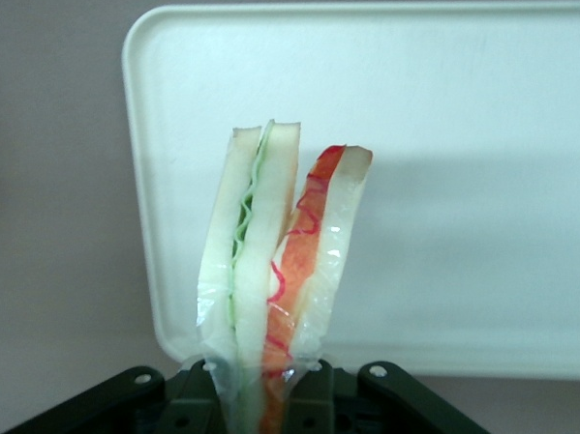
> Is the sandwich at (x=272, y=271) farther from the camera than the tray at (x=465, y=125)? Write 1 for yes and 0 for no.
0
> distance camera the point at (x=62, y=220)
~28.9 cm
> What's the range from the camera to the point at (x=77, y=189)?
~28.1 cm
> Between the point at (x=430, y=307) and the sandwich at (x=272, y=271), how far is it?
~22.0 cm
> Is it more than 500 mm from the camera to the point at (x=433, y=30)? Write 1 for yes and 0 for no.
0
